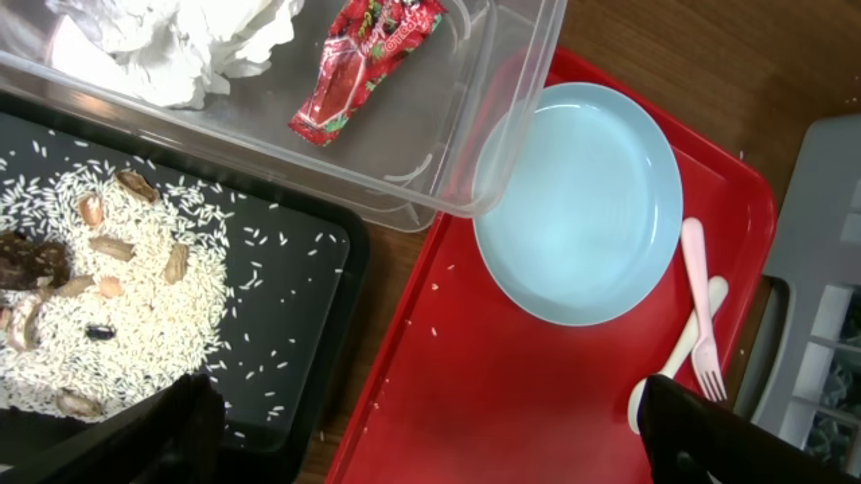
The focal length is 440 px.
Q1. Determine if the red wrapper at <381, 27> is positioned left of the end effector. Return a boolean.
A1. True

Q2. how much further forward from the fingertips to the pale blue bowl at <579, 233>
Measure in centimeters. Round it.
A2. 25 centimeters ahead.

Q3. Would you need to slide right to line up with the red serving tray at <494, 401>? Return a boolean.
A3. True

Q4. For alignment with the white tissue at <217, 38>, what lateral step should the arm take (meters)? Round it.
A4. For the white tissue at <217, 38>: 0.12 meters to the left.

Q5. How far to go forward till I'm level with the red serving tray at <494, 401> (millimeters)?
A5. Roughly 180 millimeters ahead of the tips.

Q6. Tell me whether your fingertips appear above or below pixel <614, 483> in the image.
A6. In the image, the fingertips are above pixel <614, 483>.

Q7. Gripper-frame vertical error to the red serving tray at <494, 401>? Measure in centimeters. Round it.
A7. The TCP, moving up or down in the gripper's own frame to center on the red serving tray at <494, 401>, needs to go 19 centimeters down.

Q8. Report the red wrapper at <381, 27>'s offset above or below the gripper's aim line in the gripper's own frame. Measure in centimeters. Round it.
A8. For the arm to point straight at the red wrapper at <381, 27>, its up/down shift in the gripper's frame is 7 centimeters up.

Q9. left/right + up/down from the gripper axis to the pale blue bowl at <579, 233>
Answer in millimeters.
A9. Aligning the claw with the pale blue bowl at <579, 233> in the gripper's frame takes 119 millimeters to the right and 75 millimeters down.

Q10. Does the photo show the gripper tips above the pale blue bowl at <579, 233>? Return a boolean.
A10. False.

